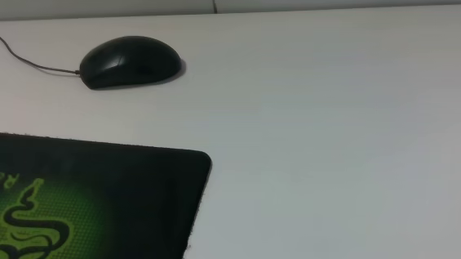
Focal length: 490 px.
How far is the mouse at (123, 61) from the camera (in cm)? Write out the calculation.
Real size ≈ 11.0 cm
Edge pixels: (80, 66), (179, 55)
Size in pixels = √((179 - 80)² + (66 - 55)²) = 100 px
Distance = focal length · real size / size in pixels = 490 · 11.0 / 100 = 53.9 cm
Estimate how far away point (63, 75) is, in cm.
59.0
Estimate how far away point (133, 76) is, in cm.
55.1
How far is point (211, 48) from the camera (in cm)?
61.2
